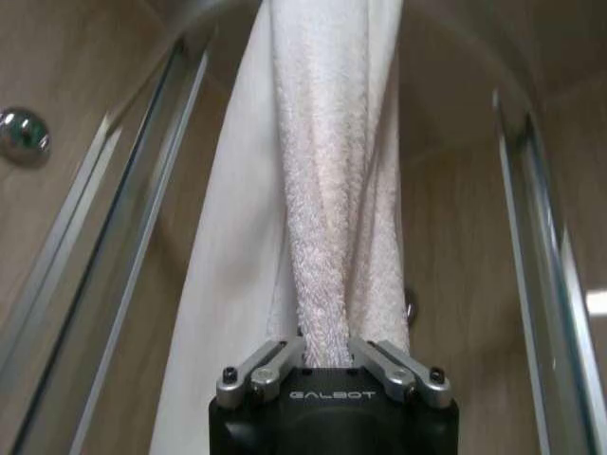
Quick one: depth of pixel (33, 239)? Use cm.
It's 64.9 centimeters away.
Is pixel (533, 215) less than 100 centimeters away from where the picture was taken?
yep
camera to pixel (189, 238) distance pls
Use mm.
The camera is 937 millimeters from pixel (189, 238).
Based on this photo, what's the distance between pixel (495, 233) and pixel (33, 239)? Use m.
About 1.190 meters.
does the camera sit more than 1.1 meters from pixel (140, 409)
nope
